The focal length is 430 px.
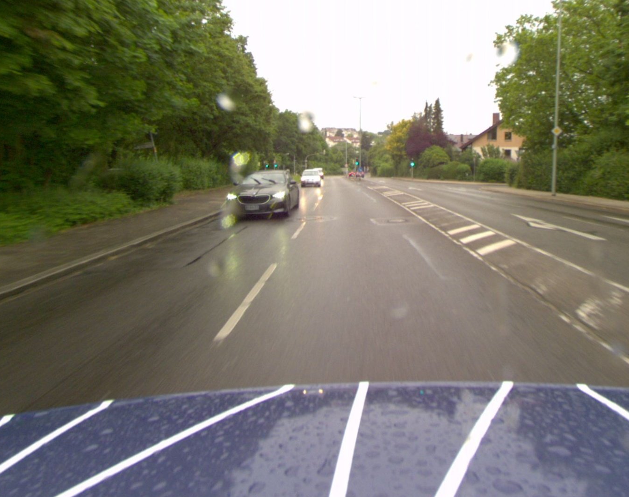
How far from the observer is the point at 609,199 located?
59.4 ft

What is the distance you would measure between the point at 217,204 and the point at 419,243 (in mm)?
12294

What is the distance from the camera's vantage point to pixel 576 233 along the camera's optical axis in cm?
1007

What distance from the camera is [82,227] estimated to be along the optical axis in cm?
1181

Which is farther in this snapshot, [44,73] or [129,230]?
[129,230]

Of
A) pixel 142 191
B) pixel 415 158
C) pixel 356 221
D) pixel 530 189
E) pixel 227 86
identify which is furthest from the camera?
pixel 415 158

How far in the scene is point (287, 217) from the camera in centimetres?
1359

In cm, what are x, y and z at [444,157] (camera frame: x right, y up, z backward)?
(1749, 1186, -5357)

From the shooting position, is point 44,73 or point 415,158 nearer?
point 44,73

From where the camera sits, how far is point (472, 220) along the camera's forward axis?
12.2 m

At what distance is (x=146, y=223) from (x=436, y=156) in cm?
4740

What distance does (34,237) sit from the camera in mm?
9806

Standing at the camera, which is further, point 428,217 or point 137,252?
point 428,217

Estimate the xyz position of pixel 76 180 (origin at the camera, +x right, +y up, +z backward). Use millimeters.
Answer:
(-6690, 2044, -12966)

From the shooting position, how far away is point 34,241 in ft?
31.8

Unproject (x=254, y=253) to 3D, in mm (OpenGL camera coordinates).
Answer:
(-1135, -51, -8868)

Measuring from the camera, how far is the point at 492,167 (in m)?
46.6

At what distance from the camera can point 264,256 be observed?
28.0 feet

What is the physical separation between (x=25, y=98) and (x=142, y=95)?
3258mm

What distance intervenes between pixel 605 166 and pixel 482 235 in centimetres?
1312

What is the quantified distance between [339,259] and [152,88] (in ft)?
28.2

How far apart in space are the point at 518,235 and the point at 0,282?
978cm

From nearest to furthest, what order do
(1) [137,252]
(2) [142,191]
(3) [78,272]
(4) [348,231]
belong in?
(3) [78,272], (1) [137,252], (4) [348,231], (2) [142,191]
